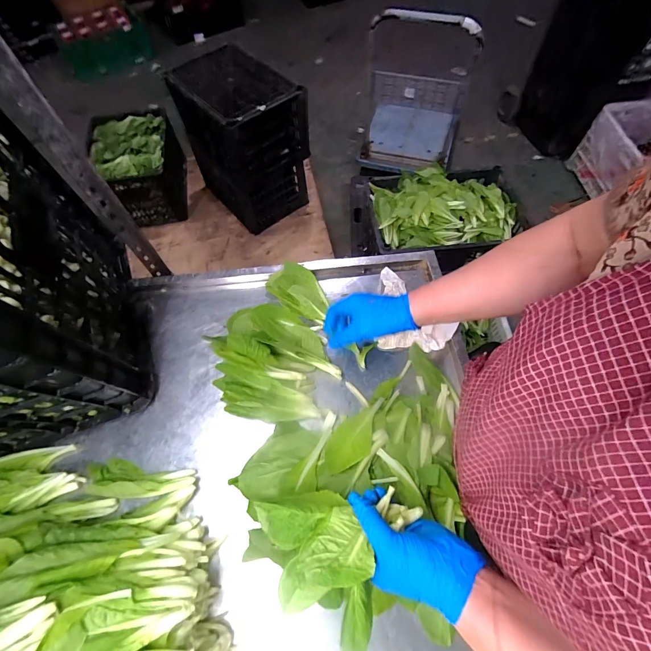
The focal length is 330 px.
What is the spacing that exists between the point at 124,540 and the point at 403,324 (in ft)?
1.470

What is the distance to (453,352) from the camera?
22.08 inches

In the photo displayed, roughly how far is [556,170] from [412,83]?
3.128 ft

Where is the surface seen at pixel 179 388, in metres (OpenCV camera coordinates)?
(-0.242, 0.104, 0.545)

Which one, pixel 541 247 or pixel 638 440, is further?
pixel 541 247

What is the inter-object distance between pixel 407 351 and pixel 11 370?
50.8cm

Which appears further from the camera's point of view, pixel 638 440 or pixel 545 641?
pixel 545 641

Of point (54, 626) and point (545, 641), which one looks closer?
point (545, 641)

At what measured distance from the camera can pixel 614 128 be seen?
1.481m

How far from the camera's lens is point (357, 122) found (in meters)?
1.809

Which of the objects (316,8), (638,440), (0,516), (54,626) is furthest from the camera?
(316,8)

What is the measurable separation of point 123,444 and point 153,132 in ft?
4.257

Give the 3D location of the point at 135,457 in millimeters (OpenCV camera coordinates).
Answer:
(-290, 200, 501)

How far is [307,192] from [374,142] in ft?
1.493

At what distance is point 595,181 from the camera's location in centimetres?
163.3

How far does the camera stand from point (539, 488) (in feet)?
0.794

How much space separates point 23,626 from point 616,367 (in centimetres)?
56.0

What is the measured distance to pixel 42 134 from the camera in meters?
0.377

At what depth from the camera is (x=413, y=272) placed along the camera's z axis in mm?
633

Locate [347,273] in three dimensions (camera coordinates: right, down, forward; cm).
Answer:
(4.2, -10.0, 63.3)

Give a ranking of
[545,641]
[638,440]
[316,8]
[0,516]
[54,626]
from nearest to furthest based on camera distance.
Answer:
[638,440] → [545,641] → [54,626] → [0,516] → [316,8]

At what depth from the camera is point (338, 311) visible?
50.4 centimetres

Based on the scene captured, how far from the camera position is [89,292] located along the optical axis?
461mm
